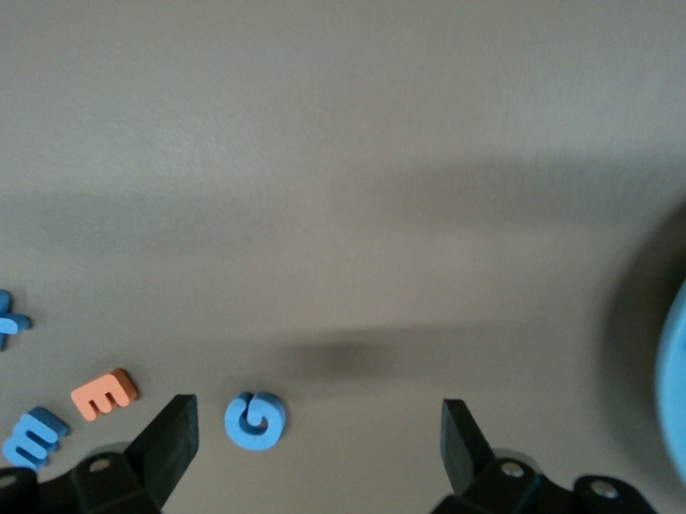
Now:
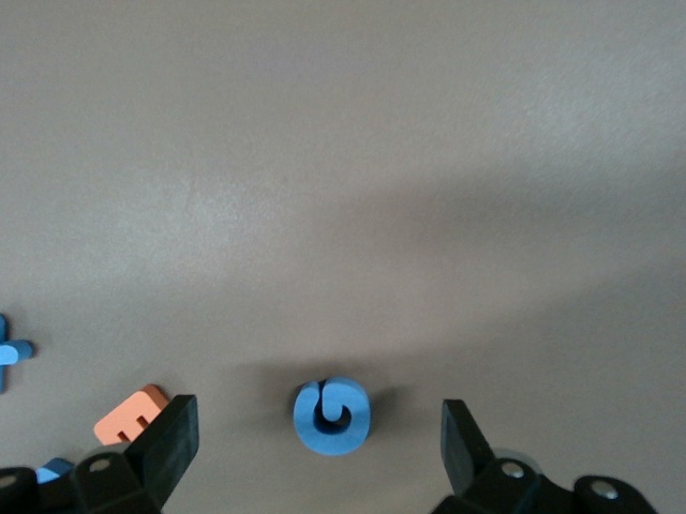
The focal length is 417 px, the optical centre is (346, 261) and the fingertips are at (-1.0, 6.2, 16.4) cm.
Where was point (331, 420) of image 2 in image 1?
[253, 425]
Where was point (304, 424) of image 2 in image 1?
[232, 424]
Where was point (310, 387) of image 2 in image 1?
[241, 398]
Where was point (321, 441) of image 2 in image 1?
[243, 438]
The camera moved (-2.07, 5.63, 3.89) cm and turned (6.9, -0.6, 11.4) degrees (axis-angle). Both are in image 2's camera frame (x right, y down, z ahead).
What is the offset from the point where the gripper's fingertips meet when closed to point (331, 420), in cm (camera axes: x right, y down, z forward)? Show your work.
Match in image 1: (253, 425)
Lens distortion: small
Without the rotation = (253, 425) rotated by (-6.9, 0.6, -11.4) degrees = (293, 502)
Parallax in y = 502 - 420 = 82 px
Pixels from centre = 502 - 261 = 241 px
Depth = (focal length * move down - pixels from centre * move ahead) / parallax = (417 * 5.63 - 241 * 3.89) / 82 = (2347.71 - 937.49) / 82 = 1410.22 / 82 = 17.2 cm
Right of the camera = (x - centre x) * depth / focal length = (331 - 346) * 17.2 / 417 = -0.6 cm
Down from the camera = (y - centre y) * depth / focal length = (420 - 261) * 17.2 / 417 = 6.6 cm
Offset = (right, down, depth) - fingertips = (-0.6, 6.6, 17.2) - (-1.0, 6.2, 16.4) = (0.4, 0.4, 0.8) cm
Between the fingers? maybe
